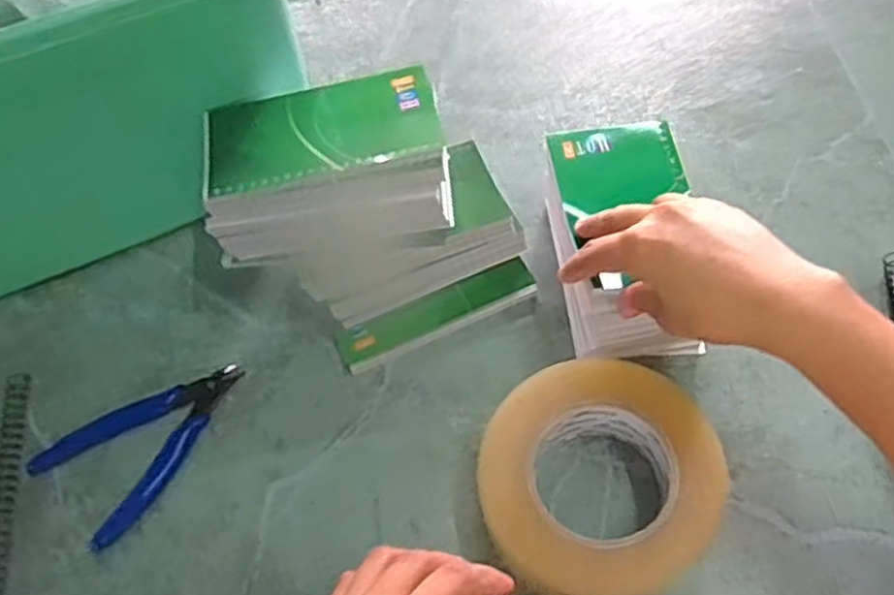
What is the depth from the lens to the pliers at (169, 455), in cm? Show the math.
Edges: (28, 473), (244, 371)
Real size parallel to the image plane ≈ 14.4 cm
Apparent size = sqrt((244 - 28)^2 + (473 - 371)^2) = 239 px
Focal length ≈ 780 px
Distance = focal length * real size / apparent size = 780 * 14.4 / 239 = 47.0 cm
